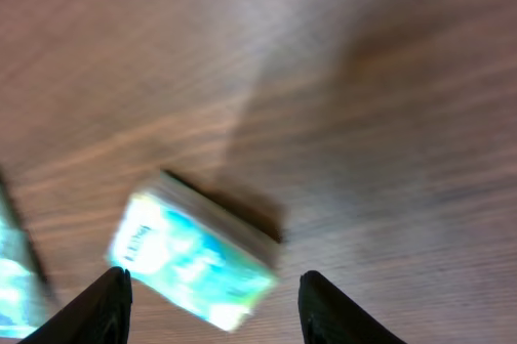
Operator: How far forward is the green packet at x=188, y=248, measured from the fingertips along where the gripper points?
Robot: Still 4.8 centimetres.
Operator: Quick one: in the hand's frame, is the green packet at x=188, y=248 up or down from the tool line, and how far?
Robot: Move the gripper 2.5 centimetres down.
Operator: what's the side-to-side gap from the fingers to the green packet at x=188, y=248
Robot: It's 1.6 centimetres to the left.
